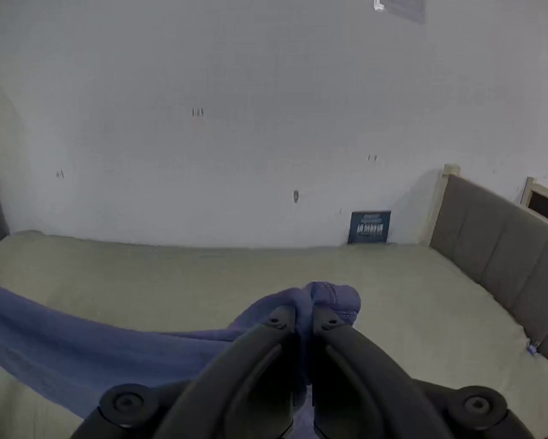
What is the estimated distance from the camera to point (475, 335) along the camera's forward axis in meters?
0.41

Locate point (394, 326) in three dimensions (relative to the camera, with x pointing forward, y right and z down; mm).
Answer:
(506, 286, 269)

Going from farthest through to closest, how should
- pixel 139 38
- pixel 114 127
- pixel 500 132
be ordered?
pixel 500 132
pixel 114 127
pixel 139 38

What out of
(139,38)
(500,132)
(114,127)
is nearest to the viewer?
(139,38)

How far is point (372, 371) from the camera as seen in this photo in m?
0.06

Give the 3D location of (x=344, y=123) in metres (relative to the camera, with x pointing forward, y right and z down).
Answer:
(0.737, 0.232, -0.319)

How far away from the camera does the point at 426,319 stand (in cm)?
50.5

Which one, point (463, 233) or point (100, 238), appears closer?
point (463, 233)

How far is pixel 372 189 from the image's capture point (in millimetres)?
845

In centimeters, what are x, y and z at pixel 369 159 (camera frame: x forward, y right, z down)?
(79.5, 33.8, -21.1)

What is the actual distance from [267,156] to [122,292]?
24.11 inches

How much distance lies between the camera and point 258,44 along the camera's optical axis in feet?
2.01

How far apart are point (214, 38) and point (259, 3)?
7.11 inches

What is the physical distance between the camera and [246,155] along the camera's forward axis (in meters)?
0.77

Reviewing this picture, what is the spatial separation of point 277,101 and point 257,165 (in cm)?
21.8

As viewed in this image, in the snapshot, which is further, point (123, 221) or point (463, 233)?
point (123, 221)

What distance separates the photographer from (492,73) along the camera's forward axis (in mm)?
629

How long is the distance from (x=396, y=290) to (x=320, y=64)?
2.414 feet

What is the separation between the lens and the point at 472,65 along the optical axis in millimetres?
624

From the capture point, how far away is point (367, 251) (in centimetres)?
83.4

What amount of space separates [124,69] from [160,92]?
169 mm

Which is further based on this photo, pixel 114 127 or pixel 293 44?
pixel 114 127

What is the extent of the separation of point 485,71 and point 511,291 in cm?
92.3
